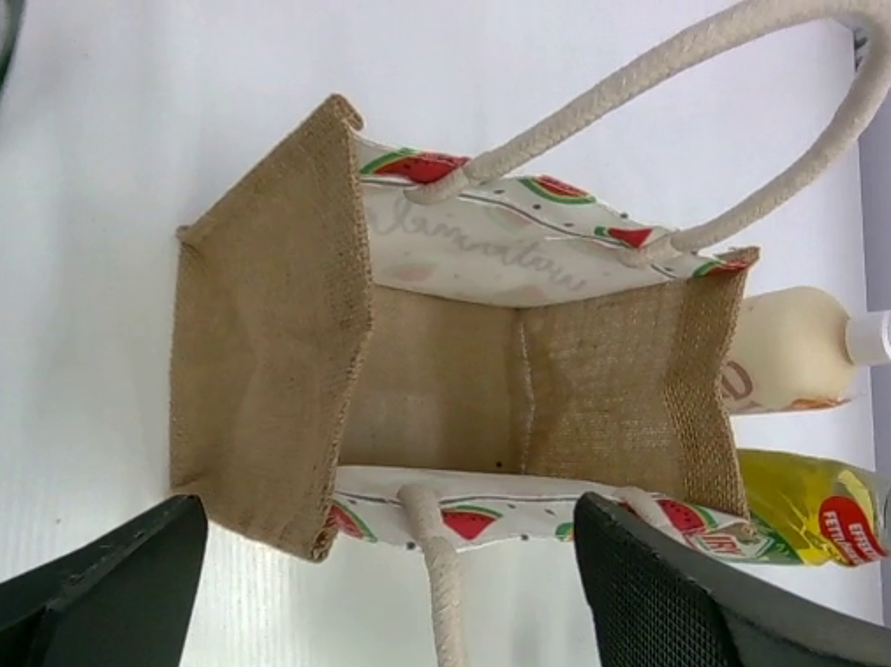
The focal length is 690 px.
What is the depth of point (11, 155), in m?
0.300
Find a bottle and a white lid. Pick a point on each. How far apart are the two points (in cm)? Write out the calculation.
Bottle: pixel (798, 351), depth: about 40.2 cm
White lid: pixel (881, 335), depth: about 37.7 cm
Gap in the image plane: about 3.2 cm
Depth gap = 40.2 - 37.7 = 2.5 cm
Straight-line distance = sqrt(gap in the image plane^2 + depth gap^2) = sqrt(3.2^2 + 2.5^2) = 4.1 cm
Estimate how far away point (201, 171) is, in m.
0.344
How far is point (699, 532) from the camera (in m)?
0.280
